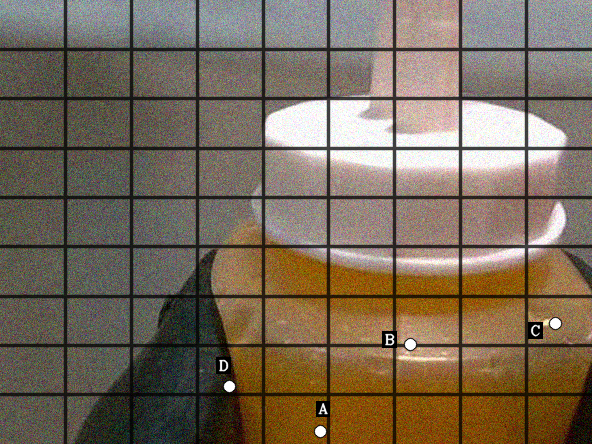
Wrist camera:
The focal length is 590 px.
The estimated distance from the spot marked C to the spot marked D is 3.5 cm.
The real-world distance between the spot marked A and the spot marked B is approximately 1.4 cm.
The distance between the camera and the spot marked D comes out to 6.2 cm.
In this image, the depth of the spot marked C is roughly 5.9 cm.
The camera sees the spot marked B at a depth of 5.5 cm.
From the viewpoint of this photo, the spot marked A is 5.9 cm away.
